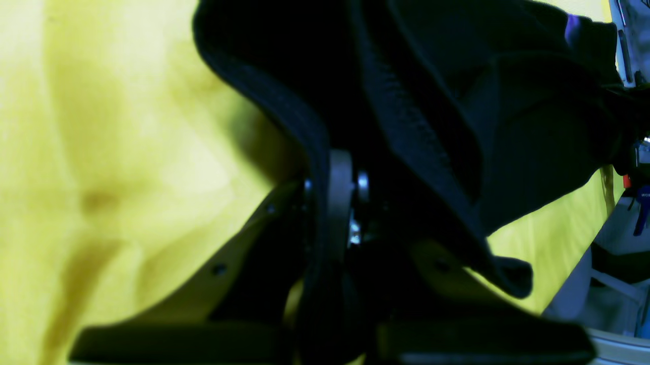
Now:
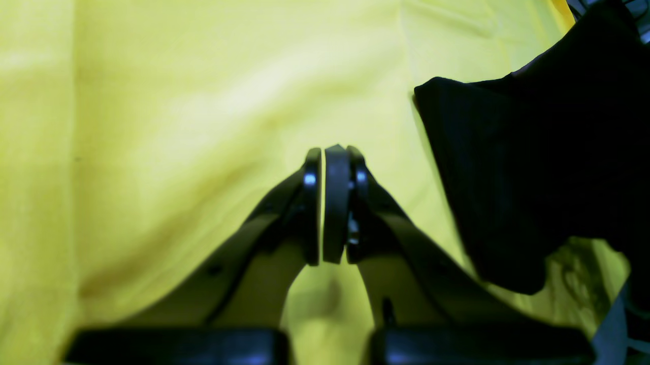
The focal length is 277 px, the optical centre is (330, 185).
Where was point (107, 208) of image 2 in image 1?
[101, 105]
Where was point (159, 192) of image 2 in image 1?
[168, 88]
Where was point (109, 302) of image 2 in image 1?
[124, 225]
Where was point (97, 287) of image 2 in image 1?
[105, 207]
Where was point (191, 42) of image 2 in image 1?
out of view
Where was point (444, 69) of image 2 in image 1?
out of view
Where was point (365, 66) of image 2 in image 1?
out of view
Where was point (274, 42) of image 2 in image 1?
out of view
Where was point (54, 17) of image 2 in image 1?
out of view
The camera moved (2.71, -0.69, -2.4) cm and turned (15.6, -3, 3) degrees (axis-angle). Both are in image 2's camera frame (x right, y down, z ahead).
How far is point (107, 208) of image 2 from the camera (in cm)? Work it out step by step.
In image 1: (101, 105)
Lens distortion: small
With the camera's turn undone = (101, 105) rotated by (-15.6, 3, -3) degrees = (130, 195)
Shift in x = 130 - 107 = 23 px
Pixels from centre = 130 - 330 = -200 px
Depth = (focal length × move right - pixels from centre × move ahead) / shift = (277 × 2.71 - (-200) × (-2.4)) / 23 = (750.67 - 480) / 23 = 270.67 / 23 = 11.8 cm
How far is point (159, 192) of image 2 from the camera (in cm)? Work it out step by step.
In image 1: (168, 88)
Lens distortion: small
With the camera's turn undone = (168, 88) rotated by (-15.6, 3, -3) degrees = (192, 176)
Shift in x = 192 - 159 = 33 px
Pixels from centre = 192 - 330 = -138 px
Depth = (focal length × move right - pixels from centre × move ahead) / shift = (277 × 2.71 - (-138) × (-2.4)) / 33 = (750.67 - 331.2) / 33 = 419.47 / 33 = 12.7 cm
